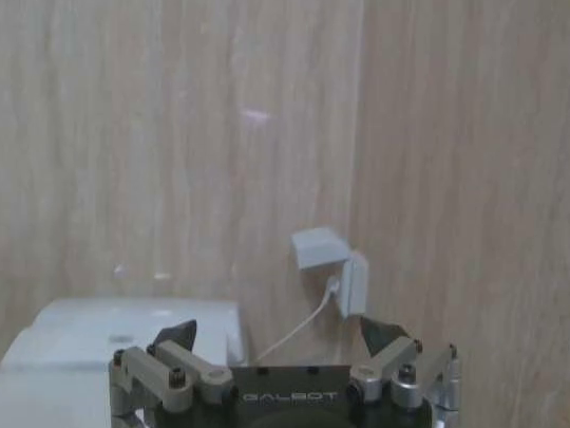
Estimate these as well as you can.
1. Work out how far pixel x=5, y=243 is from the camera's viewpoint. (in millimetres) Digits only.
784
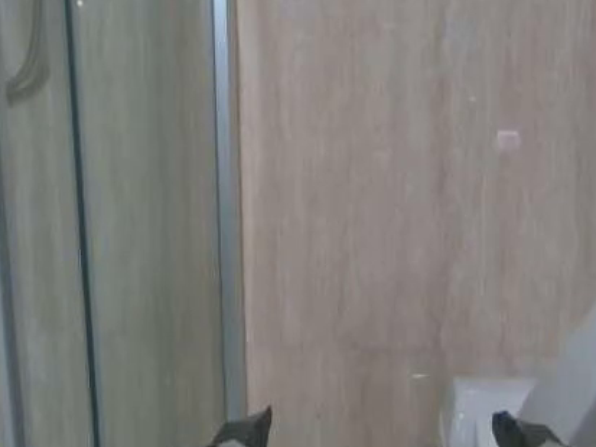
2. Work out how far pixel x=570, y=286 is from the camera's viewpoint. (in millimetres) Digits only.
799
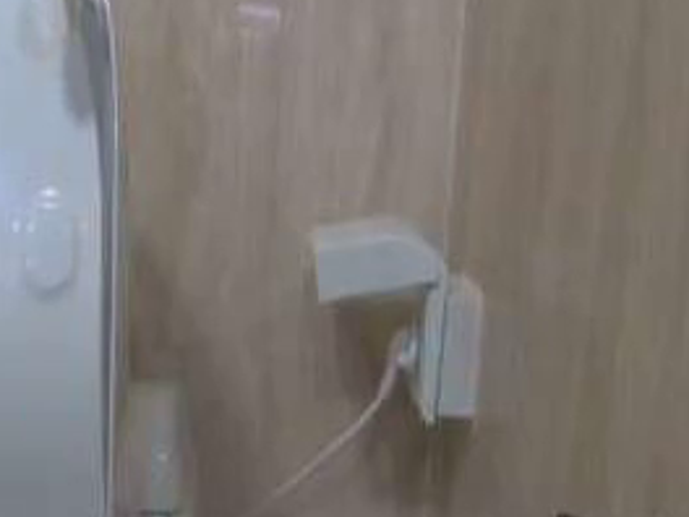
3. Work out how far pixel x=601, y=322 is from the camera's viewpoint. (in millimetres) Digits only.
544
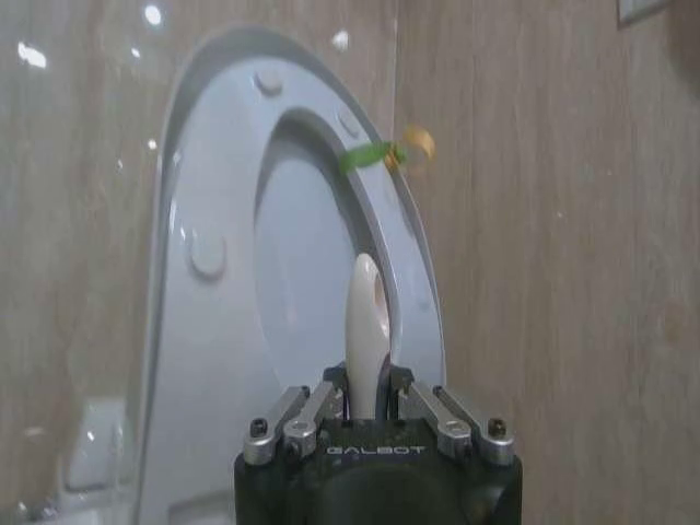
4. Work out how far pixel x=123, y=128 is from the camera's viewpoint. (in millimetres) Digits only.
592
